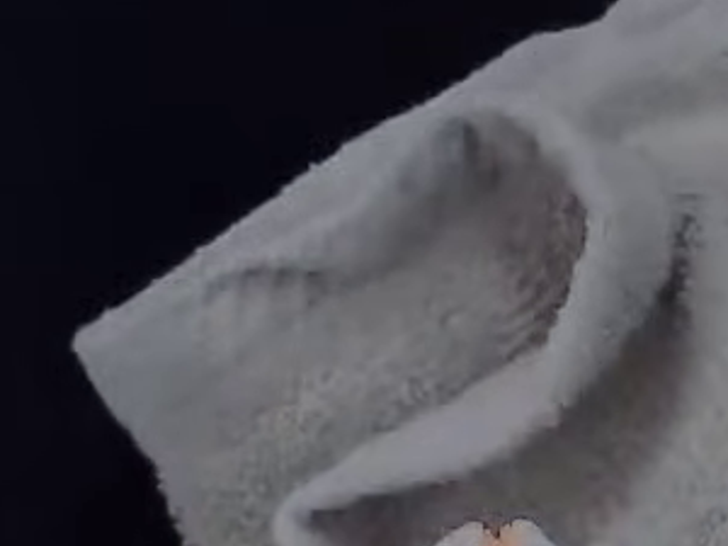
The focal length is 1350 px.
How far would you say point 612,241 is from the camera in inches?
7.19

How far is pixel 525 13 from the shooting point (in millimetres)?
266

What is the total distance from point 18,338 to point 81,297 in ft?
0.069

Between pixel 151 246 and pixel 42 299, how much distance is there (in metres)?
0.033

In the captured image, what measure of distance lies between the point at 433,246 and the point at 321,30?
0.383 ft

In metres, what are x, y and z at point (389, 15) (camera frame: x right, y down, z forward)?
(0.005, -0.056, 0.287)

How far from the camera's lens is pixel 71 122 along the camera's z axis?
32.8 centimetres

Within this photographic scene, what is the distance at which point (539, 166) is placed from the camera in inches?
7.49

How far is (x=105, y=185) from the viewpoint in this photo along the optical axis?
1.005 feet

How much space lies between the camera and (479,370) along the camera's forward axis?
0.618 feet

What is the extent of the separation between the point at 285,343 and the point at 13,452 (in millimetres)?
117

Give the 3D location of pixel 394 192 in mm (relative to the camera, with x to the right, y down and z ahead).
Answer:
(4, -11, 191)

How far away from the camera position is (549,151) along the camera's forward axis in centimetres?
19.0

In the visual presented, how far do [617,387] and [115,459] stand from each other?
120 mm

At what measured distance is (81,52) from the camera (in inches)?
13.57

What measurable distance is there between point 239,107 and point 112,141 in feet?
0.124

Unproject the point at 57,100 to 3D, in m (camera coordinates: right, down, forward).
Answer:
(-0.081, -0.046, 0.339)

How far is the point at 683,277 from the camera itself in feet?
0.628
